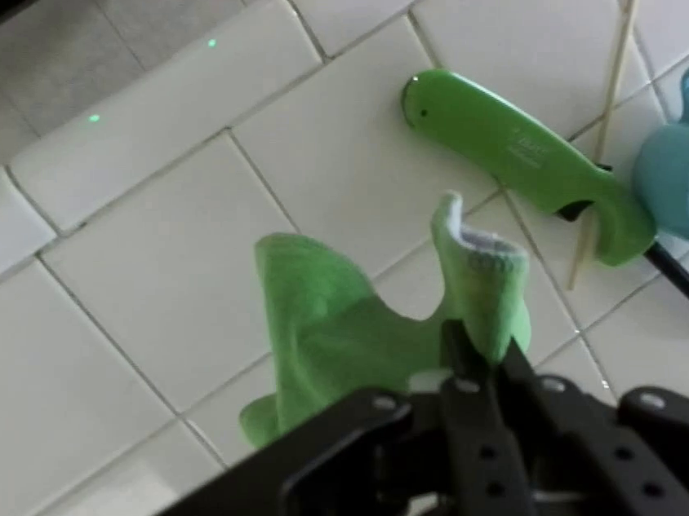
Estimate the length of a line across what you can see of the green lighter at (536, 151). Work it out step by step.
Actual size ≈ 3.7 cm
Edges: (510, 189), (551, 131)
Size in pixels = √((551 - 510)² + (189 - 131)²) = 71 px
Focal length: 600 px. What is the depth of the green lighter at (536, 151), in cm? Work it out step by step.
Distance = focal length × actual size / size in pixels = 600 × 3.7 / 71 = 31.3 cm
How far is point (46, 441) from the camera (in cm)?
31.2
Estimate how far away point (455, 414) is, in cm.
11.5
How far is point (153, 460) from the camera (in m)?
0.328
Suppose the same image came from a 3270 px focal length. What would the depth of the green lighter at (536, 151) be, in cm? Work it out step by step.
Distance = focal length × actual size / size in pixels = 3270 × 3.7 / 71 = 170.4 cm
